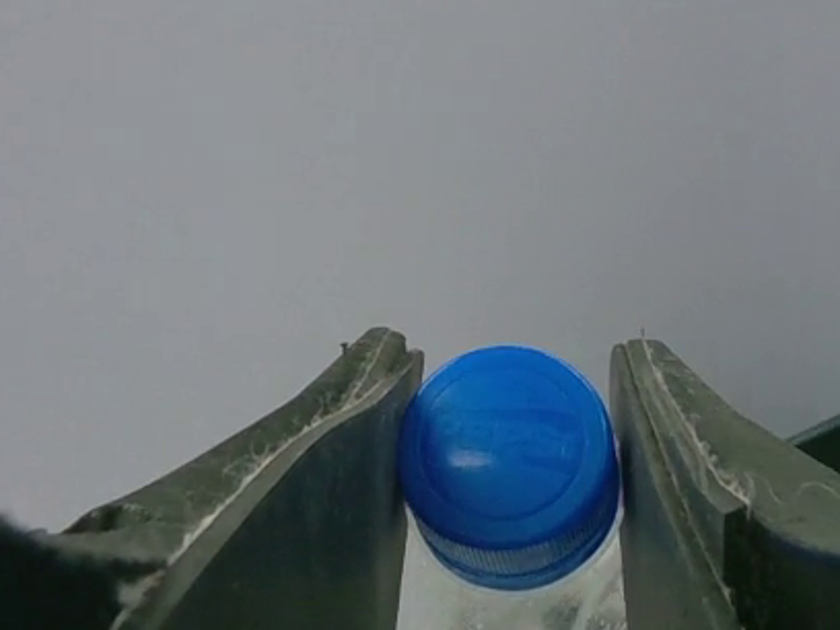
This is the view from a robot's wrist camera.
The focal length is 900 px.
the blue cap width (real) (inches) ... 1.1
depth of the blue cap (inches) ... 4.5
